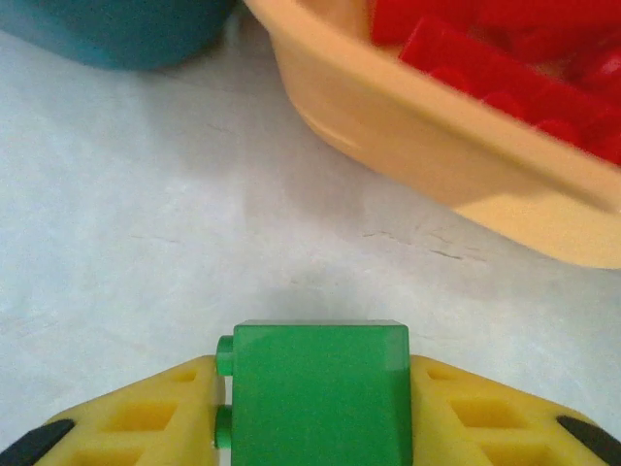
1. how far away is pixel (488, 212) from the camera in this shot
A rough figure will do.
I'd estimate 10 centimeters.
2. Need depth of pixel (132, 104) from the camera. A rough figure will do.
Looks like 13 centimeters.
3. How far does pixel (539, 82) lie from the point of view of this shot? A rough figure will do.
Around 10 centimeters.
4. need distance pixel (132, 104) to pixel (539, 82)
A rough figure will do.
Around 13 centimeters, point to point.
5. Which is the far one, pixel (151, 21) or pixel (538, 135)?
Pixel (151, 21) is deeper.
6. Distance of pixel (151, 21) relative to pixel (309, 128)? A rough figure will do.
roughly 6 centimeters
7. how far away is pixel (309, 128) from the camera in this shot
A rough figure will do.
Roughly 13 centimeters.
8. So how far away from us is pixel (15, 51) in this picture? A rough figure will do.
I'd say 14 centimeters.
